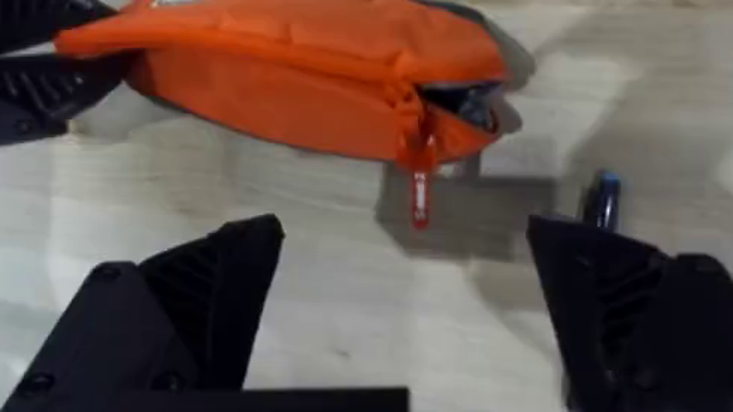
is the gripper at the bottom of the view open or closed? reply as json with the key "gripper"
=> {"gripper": "open"}
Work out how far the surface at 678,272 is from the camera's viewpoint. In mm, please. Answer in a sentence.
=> It's about 131 mm away.
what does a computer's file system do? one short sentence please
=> it organises how files are stored and found on a drive.
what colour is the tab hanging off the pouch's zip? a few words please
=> red with white lettering
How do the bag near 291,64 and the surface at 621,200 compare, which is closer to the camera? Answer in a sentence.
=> The bag near 291,64 is closest.
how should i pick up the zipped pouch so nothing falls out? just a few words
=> close the zip first, keep it level
